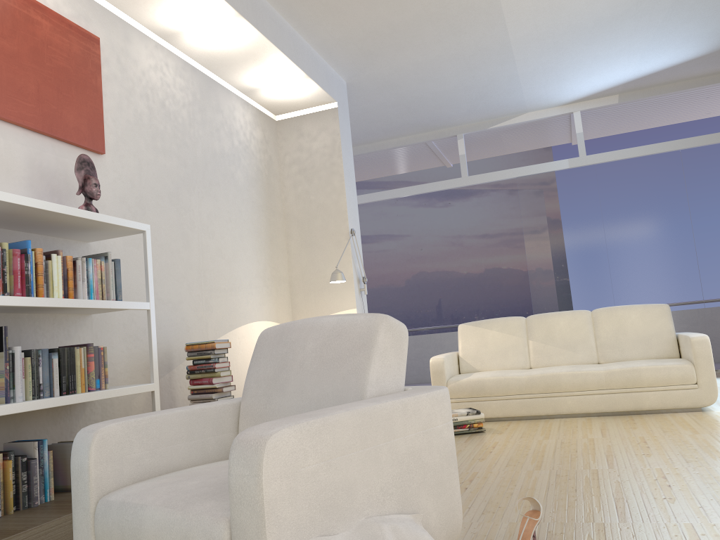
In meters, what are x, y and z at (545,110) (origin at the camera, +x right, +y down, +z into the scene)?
(2.46, -2.12, 8.28)

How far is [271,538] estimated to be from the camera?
1.40 metres

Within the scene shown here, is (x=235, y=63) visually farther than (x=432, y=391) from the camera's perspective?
Yes

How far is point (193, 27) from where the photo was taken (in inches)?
186

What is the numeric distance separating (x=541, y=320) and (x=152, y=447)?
4346 millimetres

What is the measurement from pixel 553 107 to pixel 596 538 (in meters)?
7.02

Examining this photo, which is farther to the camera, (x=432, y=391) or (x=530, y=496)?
(x=530, y=496)

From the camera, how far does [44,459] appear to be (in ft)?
9.42

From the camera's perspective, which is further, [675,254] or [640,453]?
[675,254]

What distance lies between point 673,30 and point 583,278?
3.05m

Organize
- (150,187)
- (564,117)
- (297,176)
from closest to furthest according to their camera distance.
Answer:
(150,187) → (297,176) → (564,117)

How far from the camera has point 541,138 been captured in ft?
30.3

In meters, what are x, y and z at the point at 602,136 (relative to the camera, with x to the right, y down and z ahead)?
(3.66, -2.03, 9.43)

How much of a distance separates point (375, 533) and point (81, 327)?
272 cm

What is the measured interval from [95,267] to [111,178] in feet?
3.32

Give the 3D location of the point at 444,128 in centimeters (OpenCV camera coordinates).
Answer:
(118, -197, 866)

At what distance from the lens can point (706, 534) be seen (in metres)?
2.11

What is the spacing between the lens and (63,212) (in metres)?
3.08

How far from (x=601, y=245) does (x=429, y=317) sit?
6.00 m

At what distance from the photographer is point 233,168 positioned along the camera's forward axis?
5663 mm

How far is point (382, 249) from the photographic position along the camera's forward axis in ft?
44.0

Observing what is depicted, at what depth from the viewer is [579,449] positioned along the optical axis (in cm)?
370

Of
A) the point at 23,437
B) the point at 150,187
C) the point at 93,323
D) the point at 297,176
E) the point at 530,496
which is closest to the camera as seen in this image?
the point at 530,496
